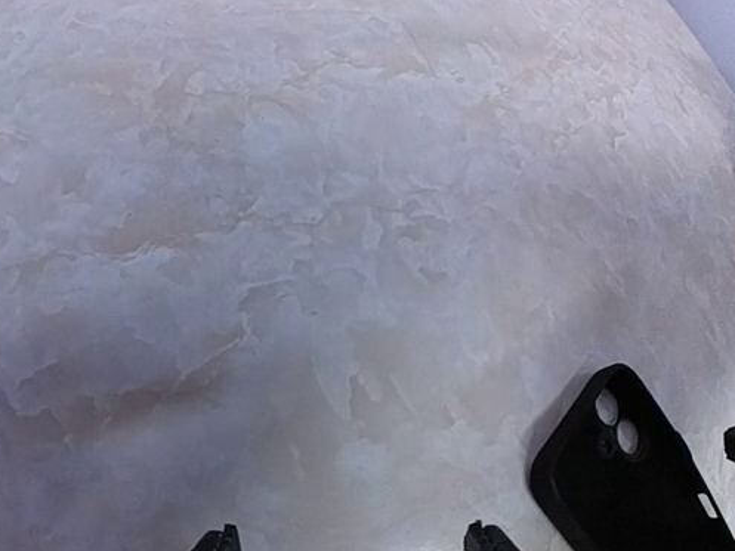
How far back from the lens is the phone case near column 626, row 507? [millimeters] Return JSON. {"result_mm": 183}
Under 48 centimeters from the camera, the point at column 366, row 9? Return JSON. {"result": true}
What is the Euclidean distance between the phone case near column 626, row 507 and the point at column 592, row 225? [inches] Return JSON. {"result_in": 5.3}
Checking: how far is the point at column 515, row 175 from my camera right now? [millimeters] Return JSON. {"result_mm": 235}
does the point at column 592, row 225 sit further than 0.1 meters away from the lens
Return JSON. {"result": true}
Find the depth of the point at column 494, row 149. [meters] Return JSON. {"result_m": 0.236}
